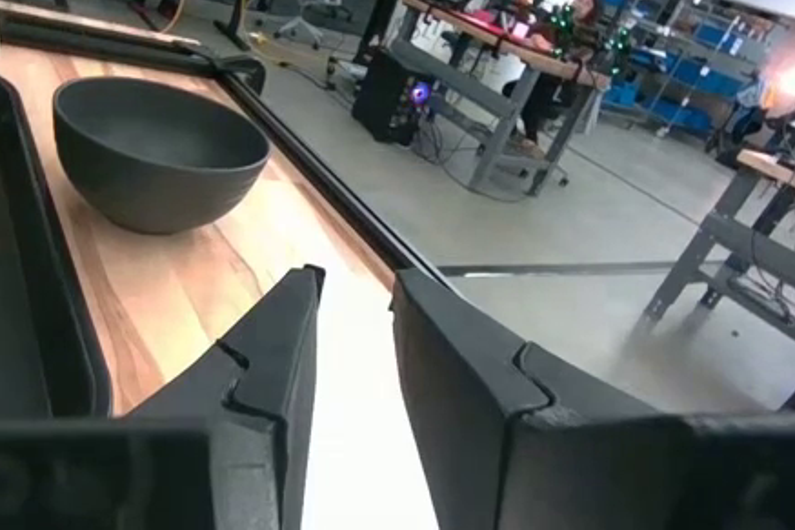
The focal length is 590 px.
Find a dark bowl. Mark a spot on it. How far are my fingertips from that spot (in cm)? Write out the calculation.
Where the fingertips would meet: pixel (368, 305), depth ~ 10.9 cm
Dark bowl: pixel (130, 164), depth ~ 34.4 cm
Ahead = object depth - fingertip depth = 34.4 - 10.9 = 23.5 cm
Right of the fingertips ~ -11.6 cm
Down from the fingertips ~ -4.1 cm
Total distance = sqrt(ahead**2 + right**2 + down**2) = sqrt(23.5**2 + (-11.6)**2 + (-4.1)**2) = 26.5 cm
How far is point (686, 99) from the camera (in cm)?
492.0
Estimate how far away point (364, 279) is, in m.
0.439
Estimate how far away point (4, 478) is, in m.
0.034
